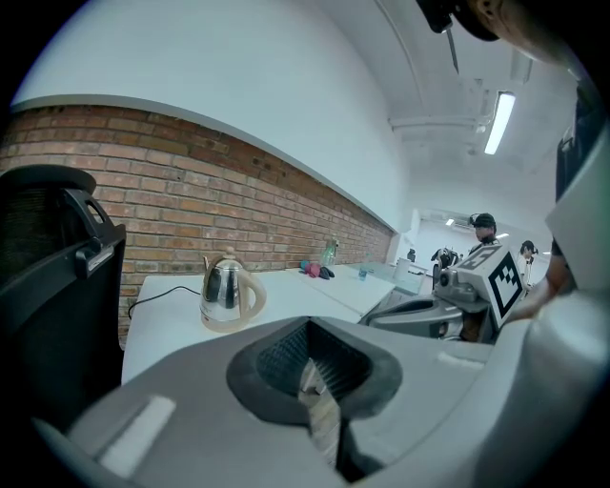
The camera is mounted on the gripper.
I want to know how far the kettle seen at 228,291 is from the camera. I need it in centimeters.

35.4 centimeters from the camera.

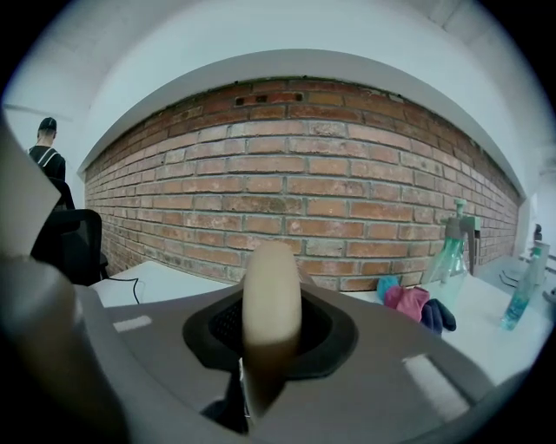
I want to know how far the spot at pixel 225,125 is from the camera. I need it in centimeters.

37.8 centimeters from the camera.

